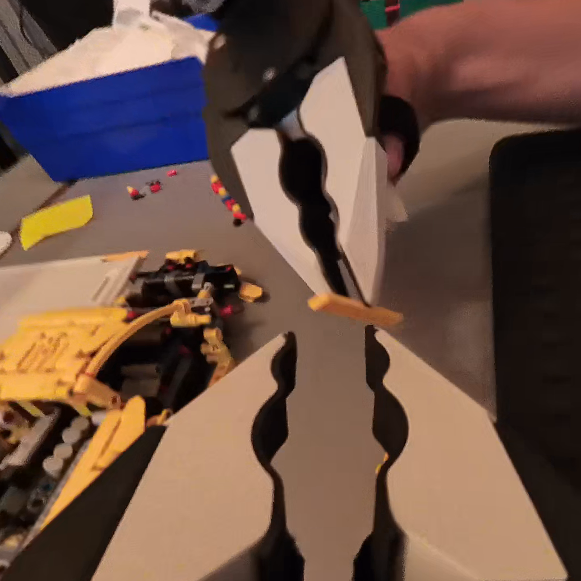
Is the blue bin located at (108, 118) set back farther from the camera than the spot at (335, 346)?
yep
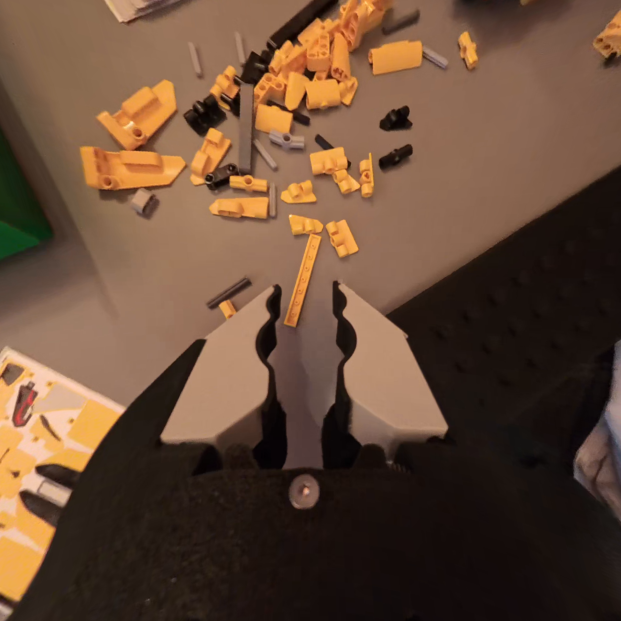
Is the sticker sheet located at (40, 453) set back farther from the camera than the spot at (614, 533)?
nope
